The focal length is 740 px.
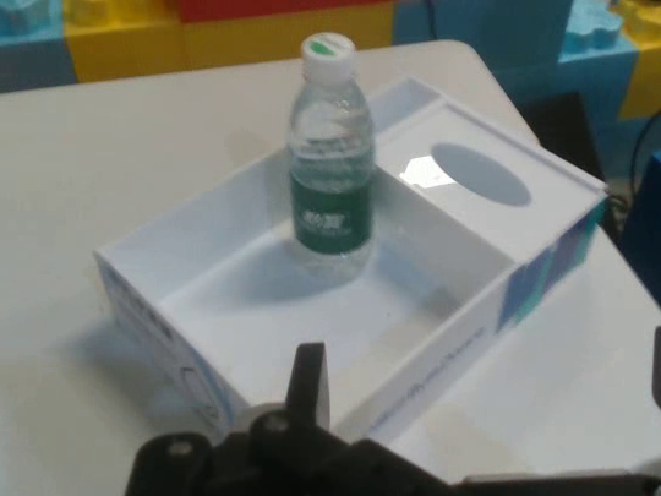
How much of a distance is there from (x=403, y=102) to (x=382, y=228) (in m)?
0.123

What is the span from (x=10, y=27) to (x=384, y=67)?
0.539 m

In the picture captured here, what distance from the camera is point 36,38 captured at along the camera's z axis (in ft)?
3.261

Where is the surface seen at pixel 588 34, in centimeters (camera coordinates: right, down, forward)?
(43.4, -36.0, 123.7)

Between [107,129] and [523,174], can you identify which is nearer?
[523,174]

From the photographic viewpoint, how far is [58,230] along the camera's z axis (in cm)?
60.8

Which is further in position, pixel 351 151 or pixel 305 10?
pixel 305 10

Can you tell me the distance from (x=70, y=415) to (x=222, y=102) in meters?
0.355

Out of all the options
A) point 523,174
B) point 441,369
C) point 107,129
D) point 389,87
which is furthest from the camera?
point 107,129

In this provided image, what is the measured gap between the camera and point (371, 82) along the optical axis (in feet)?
2.501

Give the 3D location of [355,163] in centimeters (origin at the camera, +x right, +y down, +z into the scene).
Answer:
(1.7, -5.6, 49.0)

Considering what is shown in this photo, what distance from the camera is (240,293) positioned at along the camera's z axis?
22.05 inches

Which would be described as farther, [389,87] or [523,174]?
[389,87]

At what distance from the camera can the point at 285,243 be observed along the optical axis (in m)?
0.597

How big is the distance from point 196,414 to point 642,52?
3.620 ft

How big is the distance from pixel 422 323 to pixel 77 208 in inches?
11.92

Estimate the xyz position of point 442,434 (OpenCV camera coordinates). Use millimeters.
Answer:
(73, 121, 485)

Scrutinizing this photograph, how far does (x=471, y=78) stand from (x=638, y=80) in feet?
2.284

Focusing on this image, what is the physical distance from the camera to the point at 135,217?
24.36 inches

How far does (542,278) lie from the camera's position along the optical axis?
21.09 inches

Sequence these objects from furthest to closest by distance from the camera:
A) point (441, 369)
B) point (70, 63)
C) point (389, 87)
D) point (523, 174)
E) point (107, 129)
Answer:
point (70, 63), point (107, 129), point (389, 87), point (523, 174), point (441, 369)

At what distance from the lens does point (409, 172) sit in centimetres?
54.6

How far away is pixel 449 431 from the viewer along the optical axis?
0.487 m
